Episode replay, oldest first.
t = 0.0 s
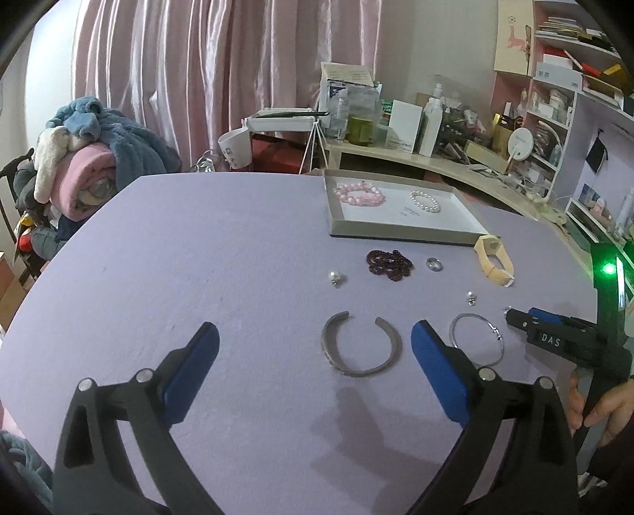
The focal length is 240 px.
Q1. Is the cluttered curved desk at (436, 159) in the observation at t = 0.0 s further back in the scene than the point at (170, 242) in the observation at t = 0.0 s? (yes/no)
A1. Yes

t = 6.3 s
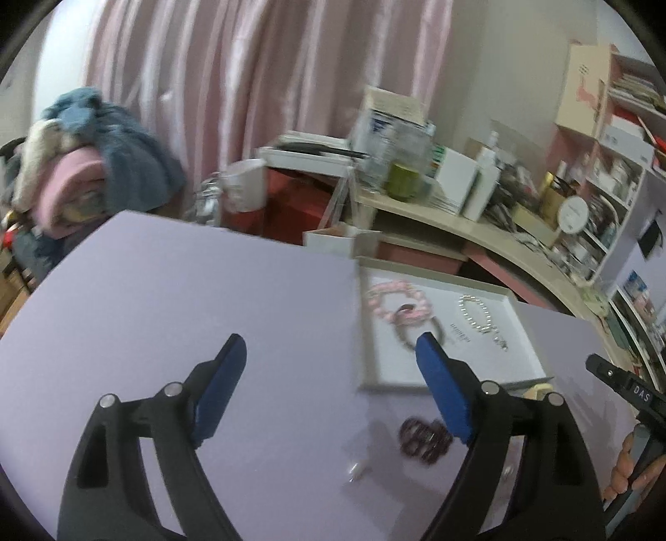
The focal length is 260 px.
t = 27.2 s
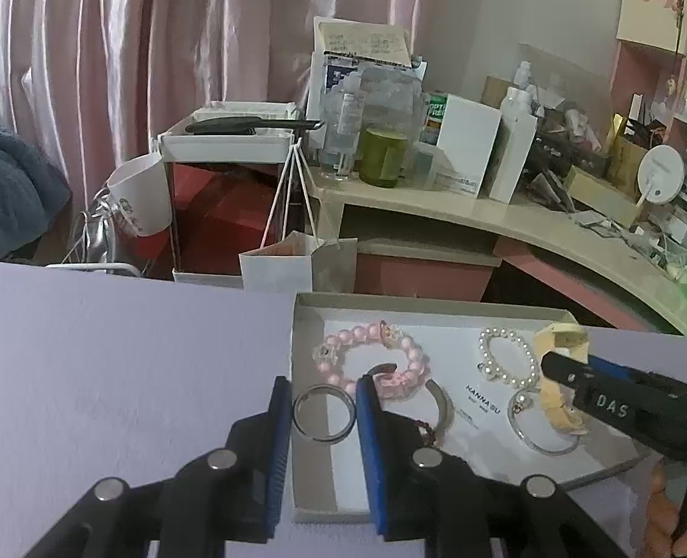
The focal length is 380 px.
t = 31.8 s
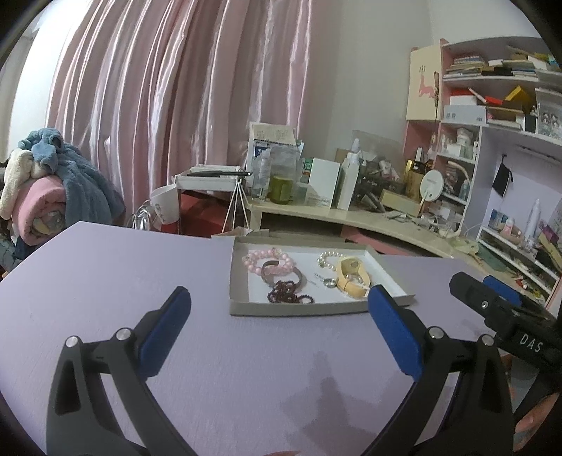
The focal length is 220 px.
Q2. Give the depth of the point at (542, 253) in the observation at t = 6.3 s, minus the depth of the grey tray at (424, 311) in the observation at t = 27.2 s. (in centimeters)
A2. 39.2 cm

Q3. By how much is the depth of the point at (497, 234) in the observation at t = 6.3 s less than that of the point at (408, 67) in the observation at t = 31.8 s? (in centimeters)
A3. 21.0 cm

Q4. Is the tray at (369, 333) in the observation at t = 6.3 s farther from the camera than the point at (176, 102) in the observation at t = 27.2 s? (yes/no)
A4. No

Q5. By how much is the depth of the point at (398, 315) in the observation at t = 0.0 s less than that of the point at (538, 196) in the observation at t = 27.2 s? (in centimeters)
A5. 58.2 cm

